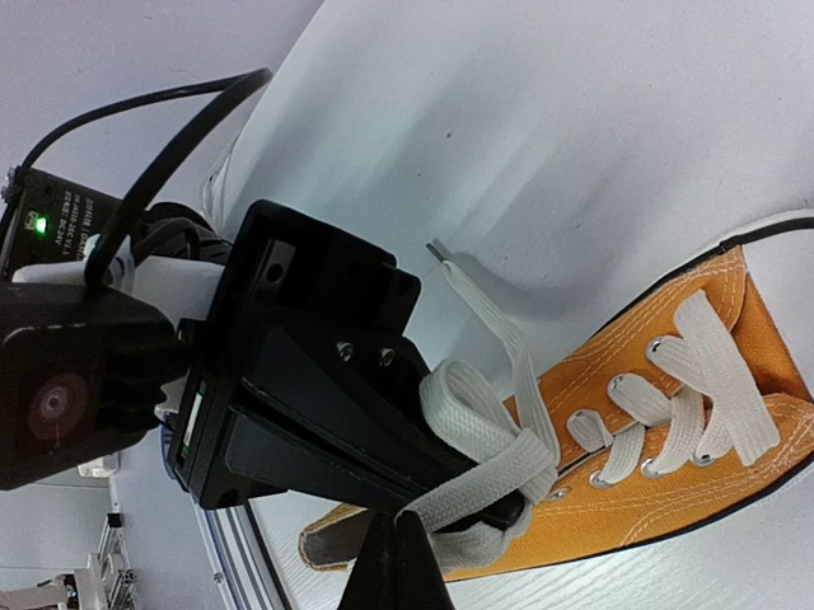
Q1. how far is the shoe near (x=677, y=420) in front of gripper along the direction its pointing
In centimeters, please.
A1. 1.7 centimeters

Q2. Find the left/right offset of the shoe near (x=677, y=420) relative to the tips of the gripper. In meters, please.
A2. right 0.077 meters

